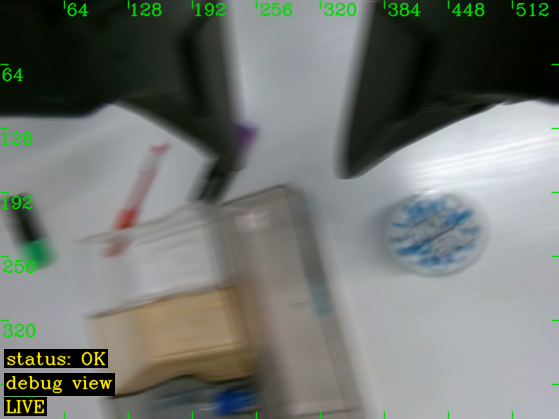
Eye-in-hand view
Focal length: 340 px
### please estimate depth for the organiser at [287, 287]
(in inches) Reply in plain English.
Seen from the camera, the organiser at [287, 287] lies at a depth of 13.8 inches.

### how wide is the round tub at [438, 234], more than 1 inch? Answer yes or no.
yes

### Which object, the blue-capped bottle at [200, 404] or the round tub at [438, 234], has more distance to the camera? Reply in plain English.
Between the round tub at [438, 234] and the blue-capped bottle at [200, 404], the one that lies farther from the camera is the blue-capped bottle.

